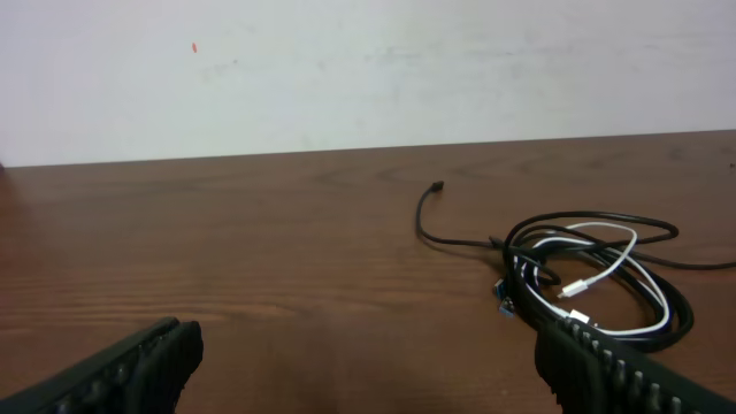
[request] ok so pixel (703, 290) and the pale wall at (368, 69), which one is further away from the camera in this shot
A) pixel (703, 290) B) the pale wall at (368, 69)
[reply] B)
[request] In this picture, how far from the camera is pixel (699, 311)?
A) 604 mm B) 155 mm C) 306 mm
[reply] C)
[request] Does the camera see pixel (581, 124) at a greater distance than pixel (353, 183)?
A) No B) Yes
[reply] B)
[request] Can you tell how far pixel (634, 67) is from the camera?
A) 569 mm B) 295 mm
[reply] A)
